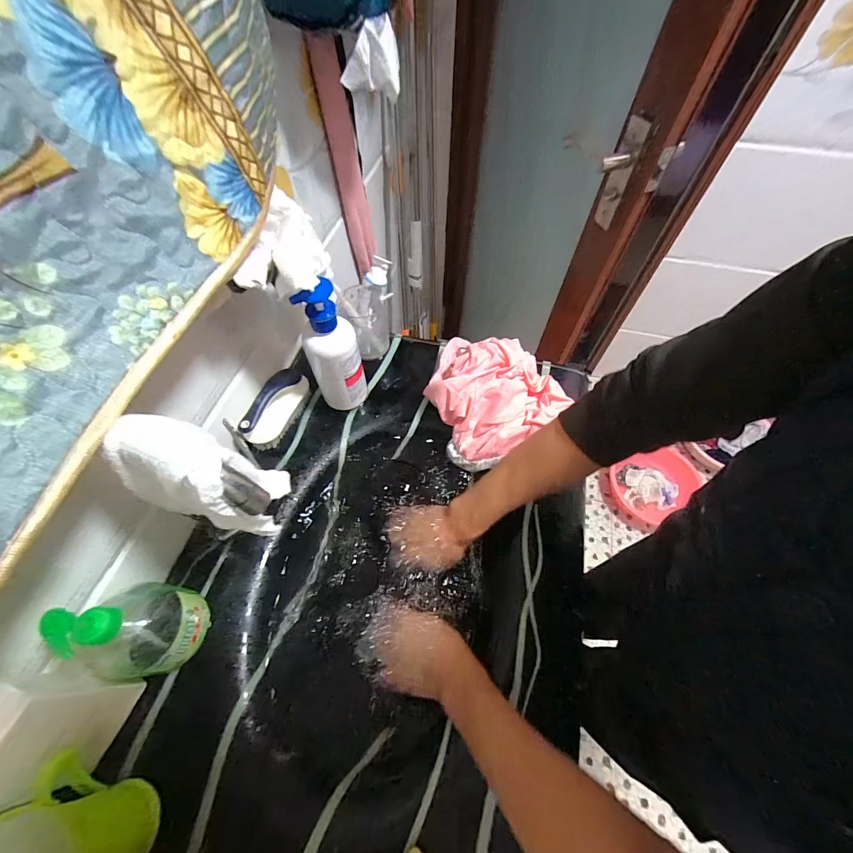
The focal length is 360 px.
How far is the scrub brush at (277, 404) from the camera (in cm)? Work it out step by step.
Edges: (300, 371), (250, 445)
True size across the view ≈ 13.6 cm
Apparent size = √((300 - 250)² + (445 - 371)²) = 89 px
Distance from the camera = focal length × true size / apparent size = 360 × 13.6 / 89 = 55.0 cm
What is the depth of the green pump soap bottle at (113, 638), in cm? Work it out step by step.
Edges: (52, 655), (210, 611)
True size across the view ≈ 16.5 cm
Apparent size = √((210 - 52)² + (655 - 611)²) = 164 px
Distance from the camera = focal length × true size / apparent size = 360 × 16.5 / 164 = 36.2 cm
